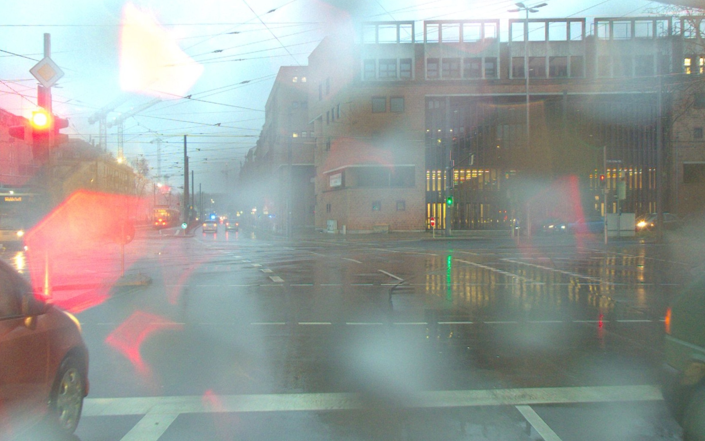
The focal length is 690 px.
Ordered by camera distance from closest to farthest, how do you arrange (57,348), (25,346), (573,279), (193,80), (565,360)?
(25,346)
(57,348)
(565,360)
(193,80)
(573,279)

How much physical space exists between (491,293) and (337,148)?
33.0m

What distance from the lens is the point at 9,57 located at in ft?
39.2

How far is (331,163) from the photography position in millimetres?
76599

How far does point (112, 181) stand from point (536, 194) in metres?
35.1

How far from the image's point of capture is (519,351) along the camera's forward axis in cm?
786

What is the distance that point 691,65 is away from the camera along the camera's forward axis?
1558cm

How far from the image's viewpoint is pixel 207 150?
43.3 ft

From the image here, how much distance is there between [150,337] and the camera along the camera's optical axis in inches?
330

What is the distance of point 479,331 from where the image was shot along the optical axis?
931cm

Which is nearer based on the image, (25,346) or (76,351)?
(25,346)

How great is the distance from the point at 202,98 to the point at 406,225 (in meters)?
56.1

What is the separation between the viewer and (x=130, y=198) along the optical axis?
12845 millimetres

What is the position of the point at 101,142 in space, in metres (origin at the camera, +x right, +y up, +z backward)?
(-4.59, 1.36, -12.66)

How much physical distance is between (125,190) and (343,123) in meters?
58.1

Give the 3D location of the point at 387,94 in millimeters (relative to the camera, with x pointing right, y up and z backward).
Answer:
(3488, 11921, -68557)

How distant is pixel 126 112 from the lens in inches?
500

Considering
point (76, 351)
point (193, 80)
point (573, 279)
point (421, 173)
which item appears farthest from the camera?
point (421, 173)

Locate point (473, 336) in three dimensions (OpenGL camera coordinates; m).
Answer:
(1.54, -1.41, -8.79)

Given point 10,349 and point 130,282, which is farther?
point 130,282

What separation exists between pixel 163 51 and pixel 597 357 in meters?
9.24

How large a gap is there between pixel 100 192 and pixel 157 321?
3921 millimetres

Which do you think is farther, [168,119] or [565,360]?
[168,119]
